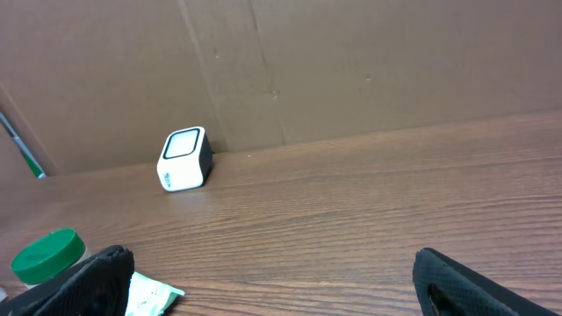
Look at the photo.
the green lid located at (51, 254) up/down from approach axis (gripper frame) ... down: 162 mm
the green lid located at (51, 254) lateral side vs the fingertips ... left
